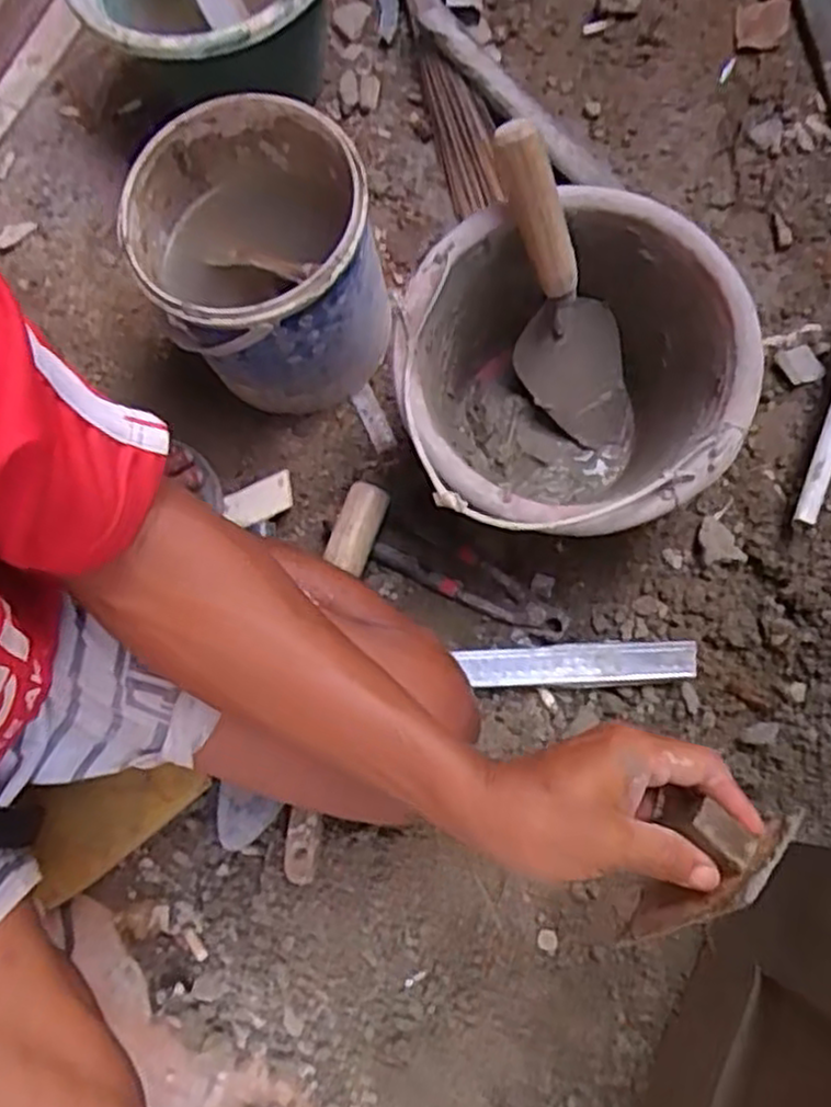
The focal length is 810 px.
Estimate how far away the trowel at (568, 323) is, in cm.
63.4
